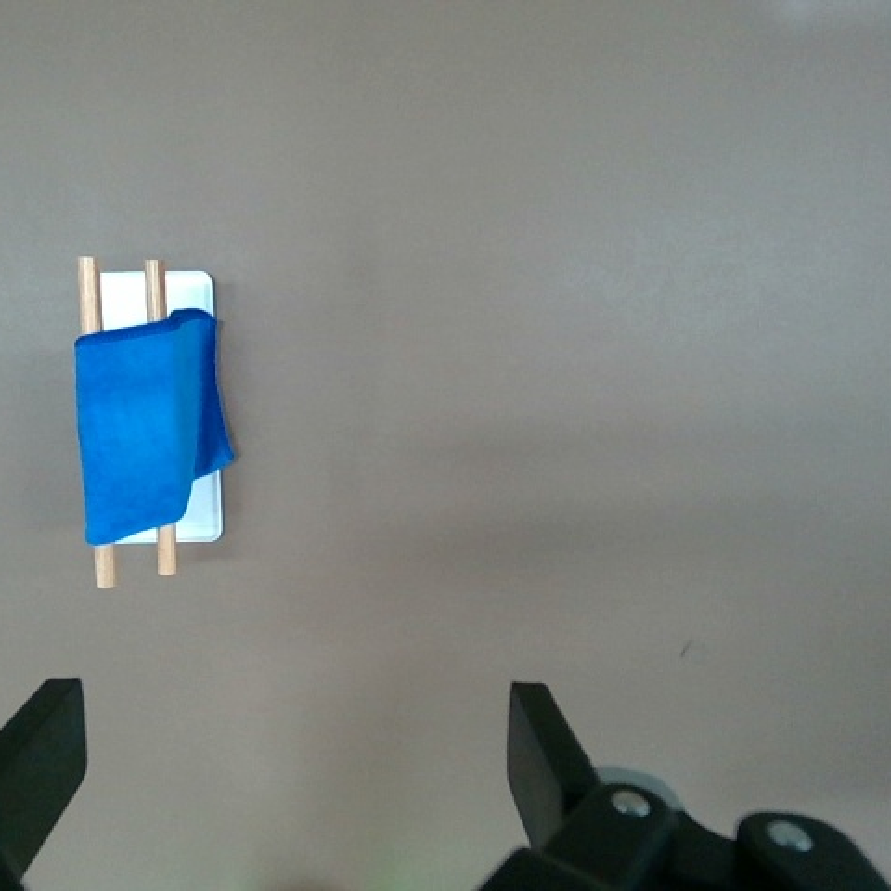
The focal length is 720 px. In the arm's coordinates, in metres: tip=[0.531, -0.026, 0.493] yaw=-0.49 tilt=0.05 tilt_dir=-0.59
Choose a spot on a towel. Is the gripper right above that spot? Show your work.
Towel: pixel (153, 431)
Where the gripper would land: (307, 472)
Error right in the picture: about -0.110 m
Error up in the picture: about 0.047 m
Picture right, in the arm's axes = (cos(yaw), sin(yaw)) = (cos(-0.49), sin(-0.49)) = (0.882, -0.471)
Picture up, in the arm's axes = (-sin(yaw), cos(yaw)) = (0.471, 0.882)
Move = error right * picture right + error up * picture up = -0.110 * (0.882, -0.471) + 0.047 * (0.471, 0.882) = (-0.075, 0.093) m
Target = tip + move = (0.531, -0.026) + (-0.075, 0.093) = (0.456, 0.067) m
Distance to move = sqrt((-0.075)^2 + 0.093^2) = 0.119 m
Lined up (within 0.02 m)? 0.119 >= 0.02, so no
